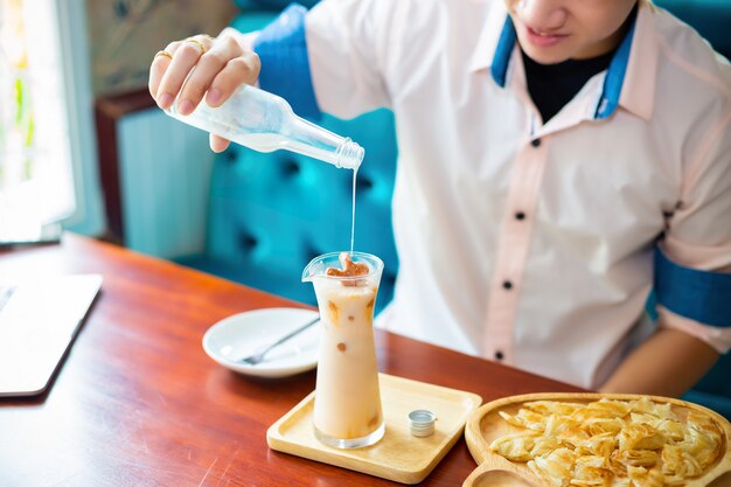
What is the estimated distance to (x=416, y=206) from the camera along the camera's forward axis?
164 centimetres

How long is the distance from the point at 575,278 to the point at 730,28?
0.57m

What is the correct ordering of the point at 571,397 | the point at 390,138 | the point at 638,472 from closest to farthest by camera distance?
1. the point at 638,472
2. the point at 571,397
3. the point at 390,138

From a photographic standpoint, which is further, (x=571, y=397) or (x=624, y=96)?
(x=624, y=96)

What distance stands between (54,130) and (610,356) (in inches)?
62.9

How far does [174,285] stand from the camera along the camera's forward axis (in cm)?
142

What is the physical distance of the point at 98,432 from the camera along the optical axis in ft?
3.32

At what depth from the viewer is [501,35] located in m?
1.46

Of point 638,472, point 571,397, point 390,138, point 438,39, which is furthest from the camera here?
point 390,138

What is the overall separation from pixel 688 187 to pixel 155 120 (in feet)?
4.79

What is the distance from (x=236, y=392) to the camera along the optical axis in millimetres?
1110

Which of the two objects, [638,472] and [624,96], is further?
[624,96]

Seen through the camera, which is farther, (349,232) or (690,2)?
(349,232)

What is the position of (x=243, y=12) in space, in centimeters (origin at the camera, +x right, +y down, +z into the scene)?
(-33, -63, 230)

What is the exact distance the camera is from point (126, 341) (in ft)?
4.07

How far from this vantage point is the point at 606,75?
1.42 m

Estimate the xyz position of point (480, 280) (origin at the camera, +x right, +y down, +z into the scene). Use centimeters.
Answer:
(22, 7, 163)

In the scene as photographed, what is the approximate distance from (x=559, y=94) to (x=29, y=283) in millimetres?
959

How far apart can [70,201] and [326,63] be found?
114 centimetres

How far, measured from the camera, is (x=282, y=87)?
151cm

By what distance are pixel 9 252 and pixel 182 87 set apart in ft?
2.12

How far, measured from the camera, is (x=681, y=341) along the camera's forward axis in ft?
4.70

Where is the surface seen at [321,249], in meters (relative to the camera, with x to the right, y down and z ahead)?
(-0.11, 0.01, 2.17)
